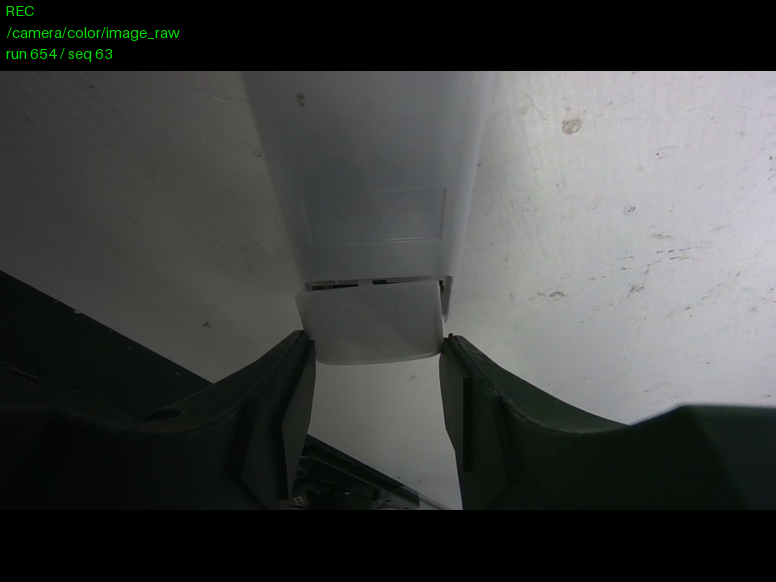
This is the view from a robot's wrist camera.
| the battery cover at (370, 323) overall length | 4.8 centimeters |
